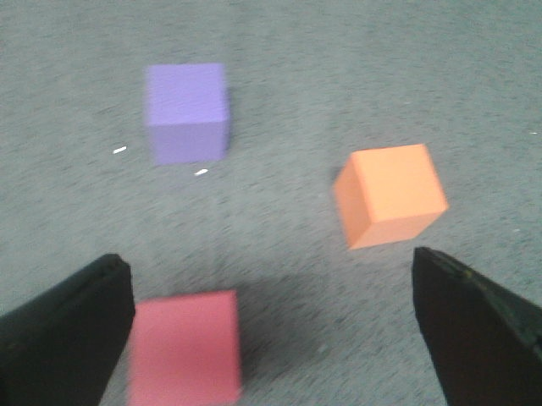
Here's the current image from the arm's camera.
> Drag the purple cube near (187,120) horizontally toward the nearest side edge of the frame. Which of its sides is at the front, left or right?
left
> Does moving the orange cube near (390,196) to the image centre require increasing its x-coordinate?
no
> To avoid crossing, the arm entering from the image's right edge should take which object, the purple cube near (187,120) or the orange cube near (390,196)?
the orange cube
